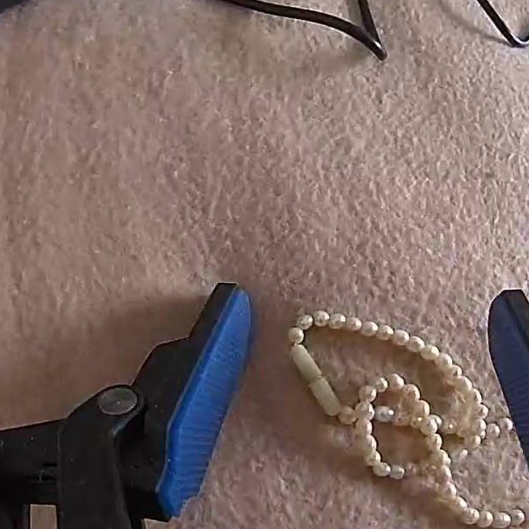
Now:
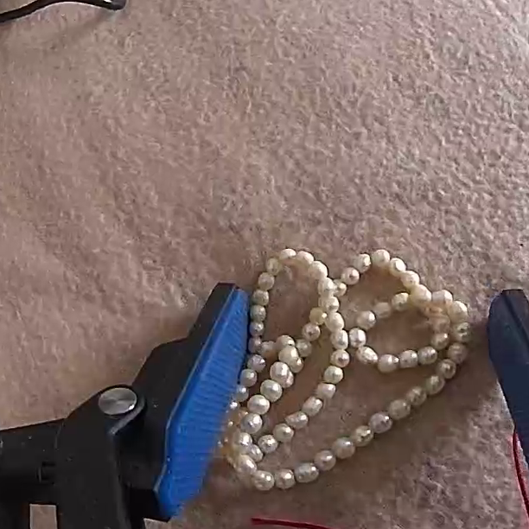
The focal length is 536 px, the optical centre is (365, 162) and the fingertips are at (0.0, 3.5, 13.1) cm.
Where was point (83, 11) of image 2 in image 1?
[337, 41]
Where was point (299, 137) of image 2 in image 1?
out of view
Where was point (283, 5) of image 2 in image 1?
[524, 122]
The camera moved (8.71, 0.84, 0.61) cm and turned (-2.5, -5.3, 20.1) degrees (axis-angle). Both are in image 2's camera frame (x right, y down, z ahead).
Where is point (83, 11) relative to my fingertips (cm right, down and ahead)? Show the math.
Match in image 1: (337, 41)
Lens distortion: too large to triangulate
Depth ≈ 15.7 cm
Right of the camera ≈ -9.5 cm
Down from the camera ≈ -5.1 cm
Offset = (right, down, depth) − fingertips = (-9.5, -5.1, 15.7) − (0.0, 3.5, 13.1) = (-9.5, -8.6, 2.6) cm
Between the fingers? no
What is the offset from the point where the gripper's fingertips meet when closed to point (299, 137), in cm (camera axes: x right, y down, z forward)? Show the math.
Match in image 1: out of view, so can't triangulate
Depth ≈ 14.1 cm
Right of the camera = (x − centre x) × depth / focal length = (299 − 365) × 14.1 / 536 = -1.7 cm
Down from the camera = (y − centre y) × depth / focal length = (137 − 162) × 14.1 / 536 = -0.7 cm
Offset = (right, down, depth) − fingertips = (-1.7, -0.7, 14.1) − (0.0, 3.5, 13.1) = (-1.7, -4.2, 1.0) cm
Between the fingers? no
